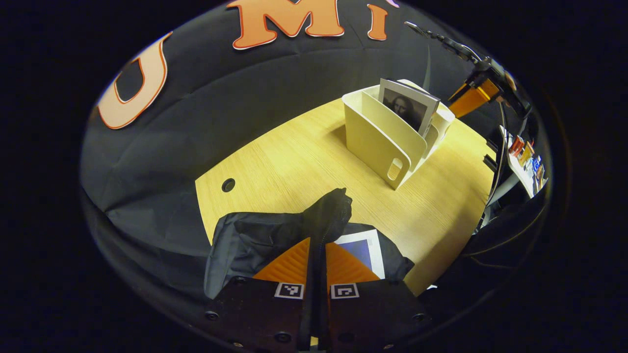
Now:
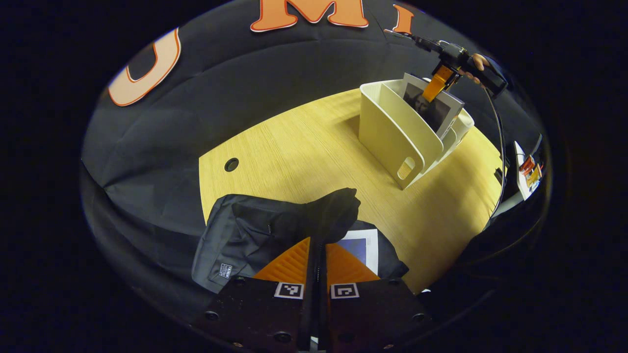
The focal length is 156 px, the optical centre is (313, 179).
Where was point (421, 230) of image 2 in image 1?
[419, 226]
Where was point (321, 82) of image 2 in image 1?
[304, 96]
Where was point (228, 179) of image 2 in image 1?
[227, 199]
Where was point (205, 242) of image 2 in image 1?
[213, 259]
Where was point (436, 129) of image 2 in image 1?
[418, 129]
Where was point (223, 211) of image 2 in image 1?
[226, 229]
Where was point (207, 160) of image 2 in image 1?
[203, 182]
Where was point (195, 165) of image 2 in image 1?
[192, 188]
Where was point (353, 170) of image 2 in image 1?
[345, 177]
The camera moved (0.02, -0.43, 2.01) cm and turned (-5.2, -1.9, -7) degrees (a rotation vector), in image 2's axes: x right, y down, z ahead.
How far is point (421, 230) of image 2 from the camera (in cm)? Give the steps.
In image 1: (419, 226)
Lens distortion: too large to triangulate
Depth: about 30.6 cm
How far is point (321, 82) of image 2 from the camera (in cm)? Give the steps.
In image 1: (304, 96)
Lens distortion: too large to triangulate
Depth: about 47.2 cm
